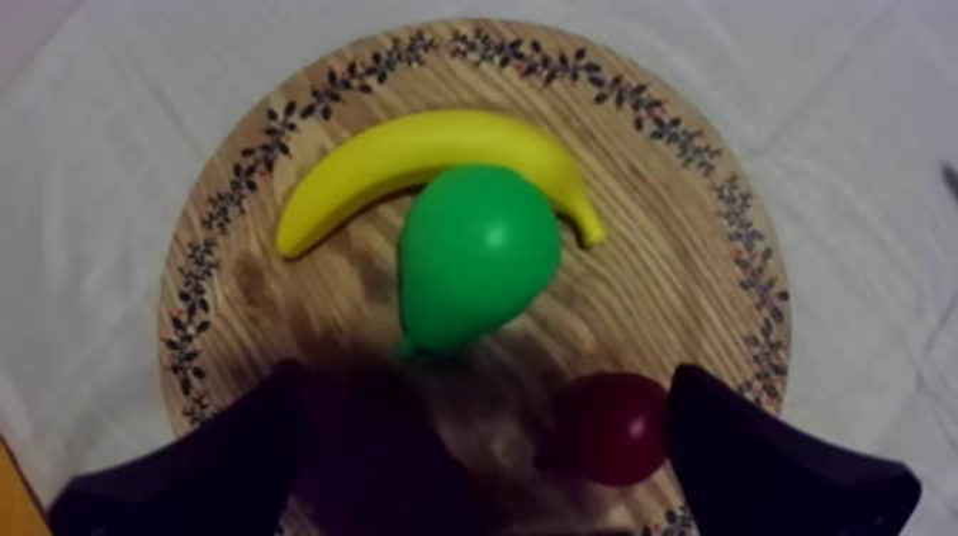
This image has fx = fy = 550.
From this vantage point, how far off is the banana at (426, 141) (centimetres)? 25.2
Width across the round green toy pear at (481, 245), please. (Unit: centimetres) 6.5
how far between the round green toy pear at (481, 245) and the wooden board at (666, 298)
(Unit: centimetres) 10.9
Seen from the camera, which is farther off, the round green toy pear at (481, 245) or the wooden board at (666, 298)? wooden board
